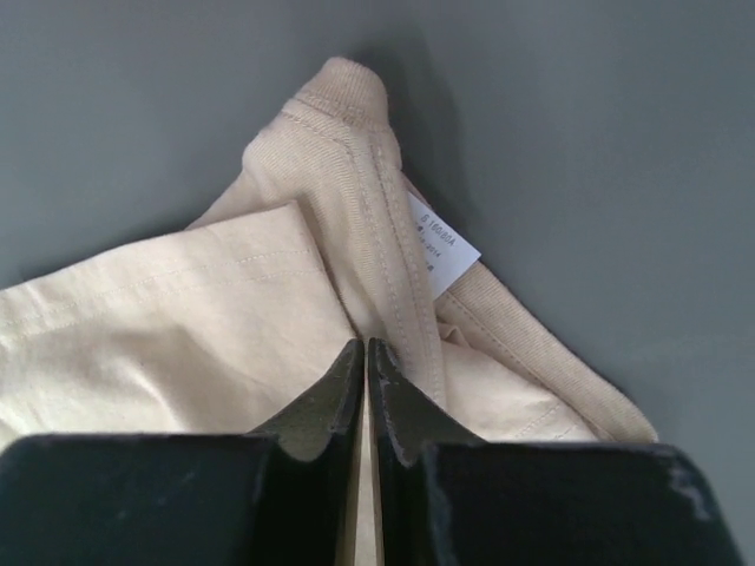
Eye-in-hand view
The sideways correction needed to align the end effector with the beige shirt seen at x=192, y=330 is 2.5 inches to the left.
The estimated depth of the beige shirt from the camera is 6.7 inches.
